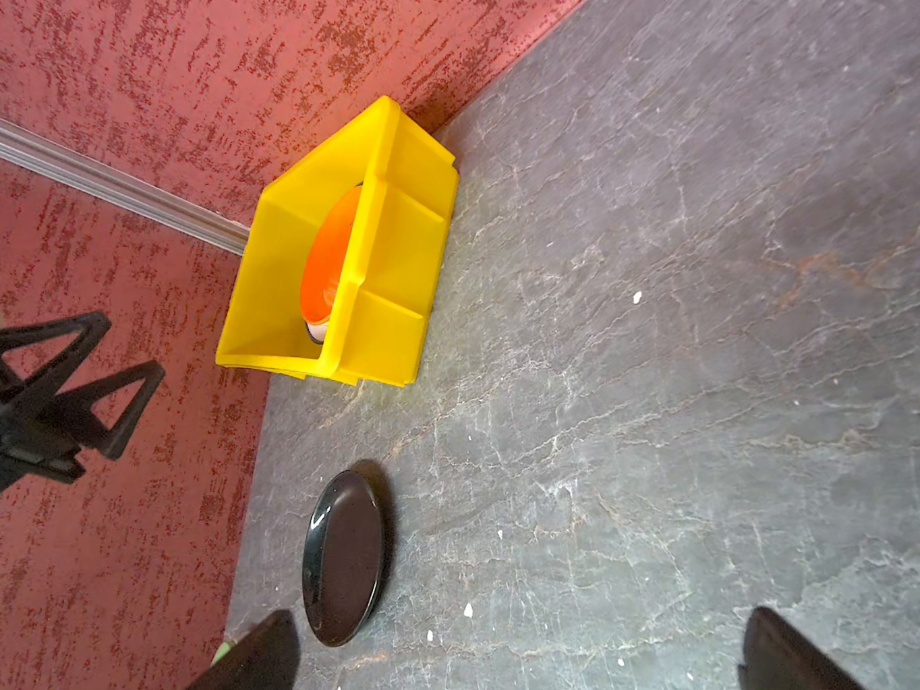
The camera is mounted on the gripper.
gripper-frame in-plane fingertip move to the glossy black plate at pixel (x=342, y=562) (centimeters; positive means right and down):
-16, 27
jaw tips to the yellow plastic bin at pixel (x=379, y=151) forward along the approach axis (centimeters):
38
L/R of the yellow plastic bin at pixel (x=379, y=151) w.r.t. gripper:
left
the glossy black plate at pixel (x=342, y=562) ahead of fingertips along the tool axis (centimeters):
27
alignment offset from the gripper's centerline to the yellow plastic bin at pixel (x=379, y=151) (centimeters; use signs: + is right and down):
-11, -8
